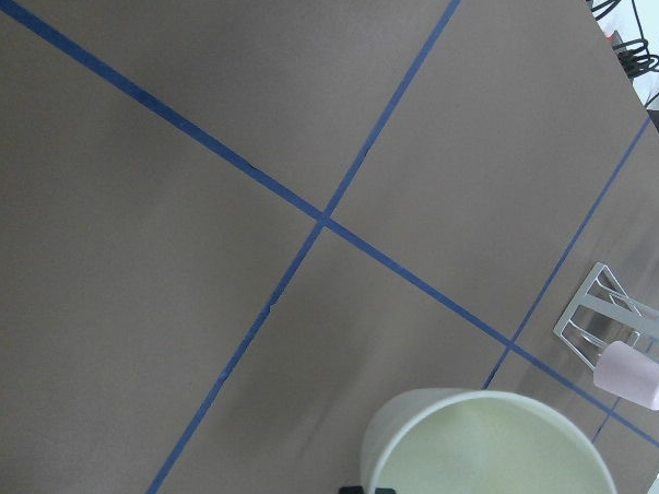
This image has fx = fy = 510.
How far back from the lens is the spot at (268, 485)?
57.9 centimetres.
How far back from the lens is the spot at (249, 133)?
44.9 centimetres.
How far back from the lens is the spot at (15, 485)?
43.3 centimetres.
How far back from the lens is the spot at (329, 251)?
53.0 centimetres.
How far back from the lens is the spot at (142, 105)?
39.9 centimetres.
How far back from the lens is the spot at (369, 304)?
57.9 centimetres.
